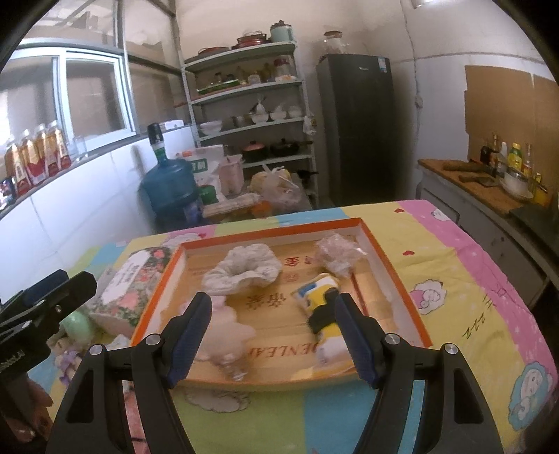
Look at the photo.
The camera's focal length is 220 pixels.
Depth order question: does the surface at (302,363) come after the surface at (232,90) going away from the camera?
No.

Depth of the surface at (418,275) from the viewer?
Approx. 9 inches.

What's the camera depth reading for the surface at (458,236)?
Approx. 11 inches.

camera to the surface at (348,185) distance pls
Approx. 69 inches.

